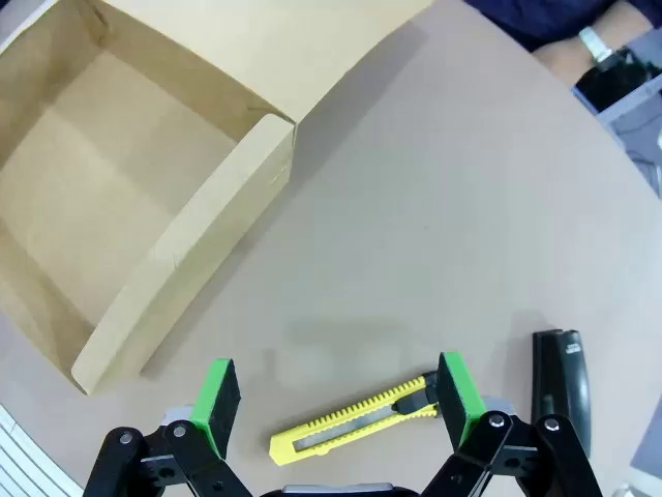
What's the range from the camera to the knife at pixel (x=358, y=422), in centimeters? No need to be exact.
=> Around 25 cm.
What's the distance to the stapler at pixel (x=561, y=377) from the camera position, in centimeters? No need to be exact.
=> Around 25 cm.
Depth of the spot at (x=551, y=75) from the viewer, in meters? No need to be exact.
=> Around 0.33 m.
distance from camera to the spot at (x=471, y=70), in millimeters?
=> Around 312 mm.
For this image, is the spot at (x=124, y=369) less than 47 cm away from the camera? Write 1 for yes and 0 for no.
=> 1
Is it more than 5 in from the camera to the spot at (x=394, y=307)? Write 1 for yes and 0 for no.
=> 1
